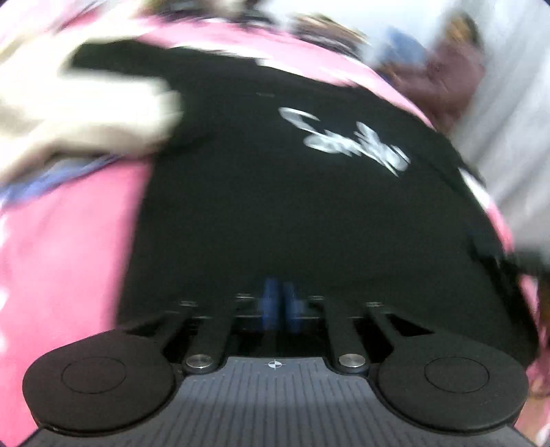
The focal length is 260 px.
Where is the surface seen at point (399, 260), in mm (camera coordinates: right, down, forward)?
(97, 28, 185)

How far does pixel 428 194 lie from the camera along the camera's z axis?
0.881 feet

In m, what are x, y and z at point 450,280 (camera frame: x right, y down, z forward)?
(0.156, 0.049, 0.189)

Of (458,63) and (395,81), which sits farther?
(395,81)

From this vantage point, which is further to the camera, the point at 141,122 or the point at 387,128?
the point at 387,128

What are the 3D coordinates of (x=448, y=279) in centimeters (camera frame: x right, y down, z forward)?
(15.3, 4.8, 18.9)

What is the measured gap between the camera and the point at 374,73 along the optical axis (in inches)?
26.64

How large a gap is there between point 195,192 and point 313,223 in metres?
0.09

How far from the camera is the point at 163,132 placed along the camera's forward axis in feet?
0.57

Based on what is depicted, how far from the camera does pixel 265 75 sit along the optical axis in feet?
1.12

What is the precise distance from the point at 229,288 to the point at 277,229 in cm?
5.4

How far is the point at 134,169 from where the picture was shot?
164mm

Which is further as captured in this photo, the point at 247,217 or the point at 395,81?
the point at 395,81

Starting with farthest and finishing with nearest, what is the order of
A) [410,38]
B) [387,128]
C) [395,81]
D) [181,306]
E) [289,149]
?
1. [410,38]
2. [395,81]
3. [387,128]
4. [289,149]
5. [181,306]

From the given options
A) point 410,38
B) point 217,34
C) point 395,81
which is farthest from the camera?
point 410,38

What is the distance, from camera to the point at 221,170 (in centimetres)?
18.6

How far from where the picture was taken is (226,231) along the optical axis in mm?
156

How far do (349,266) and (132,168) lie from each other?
0.17 m

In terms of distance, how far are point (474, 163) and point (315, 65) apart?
1110mm

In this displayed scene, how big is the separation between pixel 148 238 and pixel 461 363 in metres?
0.15

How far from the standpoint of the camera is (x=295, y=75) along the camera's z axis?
0.39m

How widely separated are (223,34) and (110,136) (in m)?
0.58

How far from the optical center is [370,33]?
4.295 ft
